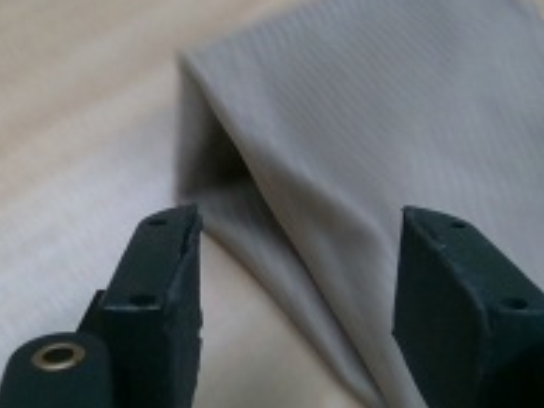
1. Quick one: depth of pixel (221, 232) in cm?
around 14.6 cm
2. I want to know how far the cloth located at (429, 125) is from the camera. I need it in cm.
around 16.8 cm
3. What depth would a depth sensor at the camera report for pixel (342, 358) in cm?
around 13.4 cm
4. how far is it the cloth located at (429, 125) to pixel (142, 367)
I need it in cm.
around 11.9 cm
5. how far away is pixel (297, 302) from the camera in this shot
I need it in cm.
around 13.9 cm
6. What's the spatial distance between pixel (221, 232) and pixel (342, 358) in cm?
around 4.0 cm
